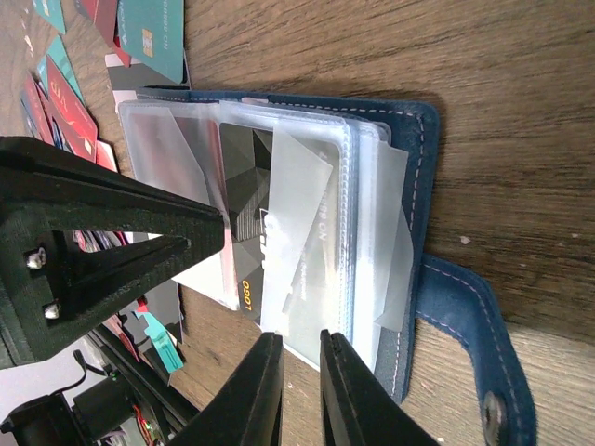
**Is the teal card located at (150, 23) right of the gripper or left of it?
A. left
B. right**
A

**For a straight-on approach to the red card located at (71, 115), what lateral and vertical repositioning does the gripper need first?
A. left 0.176 m / up 0.030 m
B. right 0.176 m / down 0.030 m
C. left 0.176 m / down 0.030 m
D. right 0.176 m / up 0.030 m**
A

**Measured only along the gripper's pointing direction, how far away from the fingertips is the red card located at (71, 115)?
A. 0.135 m
B. 0.209 m
C. 0.086 m
D. 0.326 m**
B

